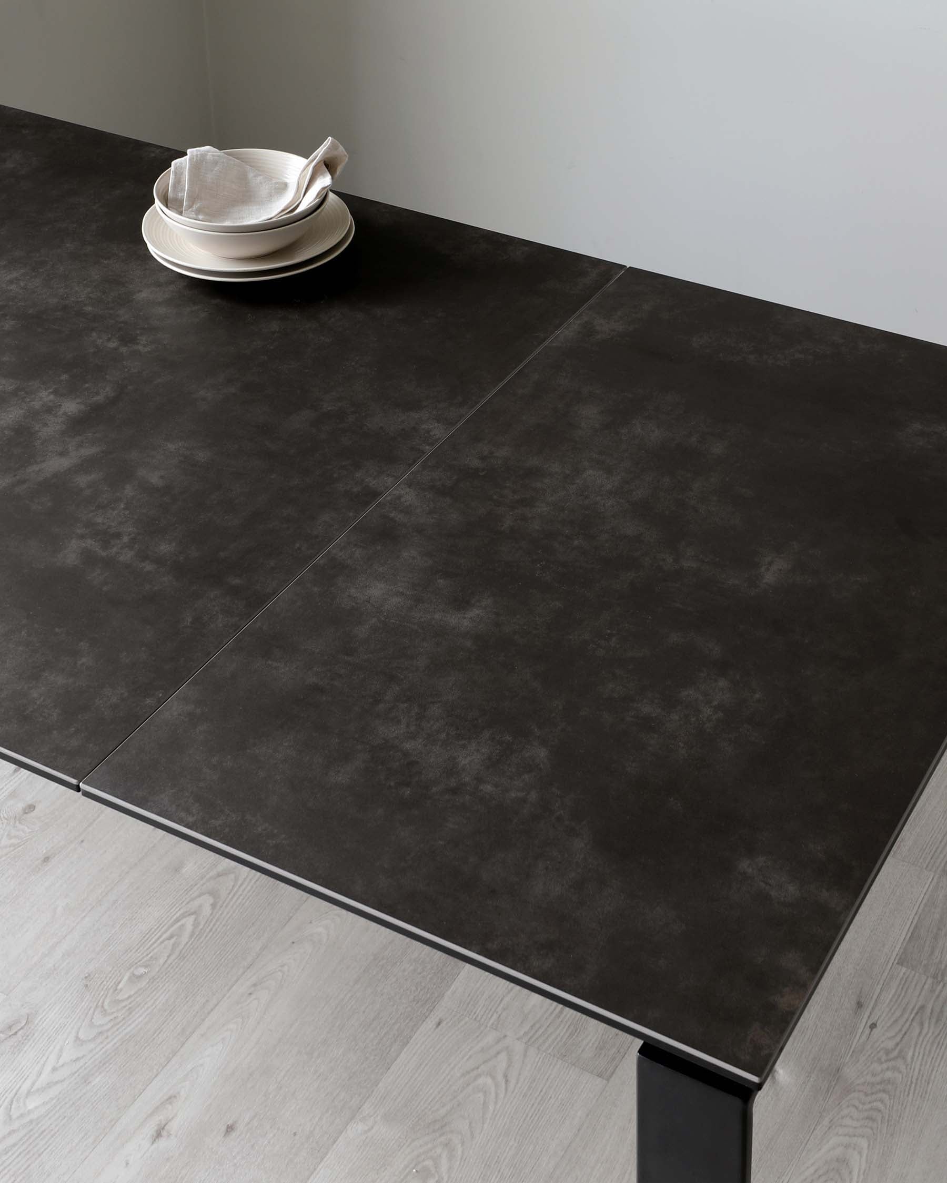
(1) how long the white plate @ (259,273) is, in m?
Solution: about 0.25m
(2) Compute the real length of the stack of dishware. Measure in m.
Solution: about 0.26m
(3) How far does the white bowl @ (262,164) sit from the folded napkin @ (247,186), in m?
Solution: about 0.11m
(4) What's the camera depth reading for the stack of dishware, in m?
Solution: about 2.50m
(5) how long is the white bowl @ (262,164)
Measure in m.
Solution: about 0.22m
